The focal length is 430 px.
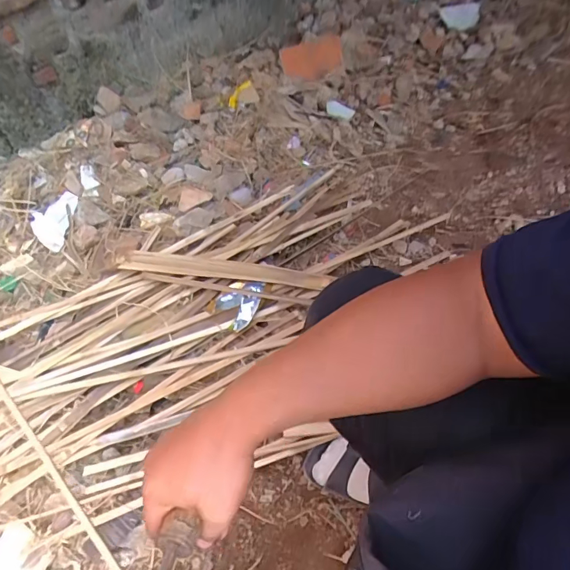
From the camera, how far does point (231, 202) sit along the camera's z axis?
3.579 feet

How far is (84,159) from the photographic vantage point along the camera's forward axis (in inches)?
48.98

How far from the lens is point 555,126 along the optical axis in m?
1.253

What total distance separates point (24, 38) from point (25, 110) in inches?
7.65

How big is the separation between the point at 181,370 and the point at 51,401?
0.778 feet

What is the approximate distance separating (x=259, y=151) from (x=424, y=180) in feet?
1.505

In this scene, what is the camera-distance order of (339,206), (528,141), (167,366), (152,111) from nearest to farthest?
(167,366)
(339,206)
(528,141)
(152,111)

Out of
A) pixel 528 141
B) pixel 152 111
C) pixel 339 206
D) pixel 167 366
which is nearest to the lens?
pixel 167 366

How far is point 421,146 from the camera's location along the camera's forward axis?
124.7 cm

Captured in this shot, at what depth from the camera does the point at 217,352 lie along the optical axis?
0.837m

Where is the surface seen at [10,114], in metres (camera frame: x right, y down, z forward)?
(-0.811, -0.504, 1.273)

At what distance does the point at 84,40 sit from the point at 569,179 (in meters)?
1.443

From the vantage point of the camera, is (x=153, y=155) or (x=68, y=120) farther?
(x=68, y=120)

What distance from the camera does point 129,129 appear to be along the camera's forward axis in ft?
4.391

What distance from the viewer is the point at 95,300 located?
0.937 metres

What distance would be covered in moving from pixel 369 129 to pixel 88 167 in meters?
0.819

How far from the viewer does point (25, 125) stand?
51.72 inches

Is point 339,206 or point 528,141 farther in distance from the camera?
point 528,141

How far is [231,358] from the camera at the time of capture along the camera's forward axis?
32.84 inches

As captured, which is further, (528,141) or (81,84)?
(81,84)

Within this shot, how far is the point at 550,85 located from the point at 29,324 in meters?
1.656

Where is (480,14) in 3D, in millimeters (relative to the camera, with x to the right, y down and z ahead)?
(796, -1102, 1755)

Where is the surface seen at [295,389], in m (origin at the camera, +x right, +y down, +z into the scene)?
(0.008, 0.081, 0.336)
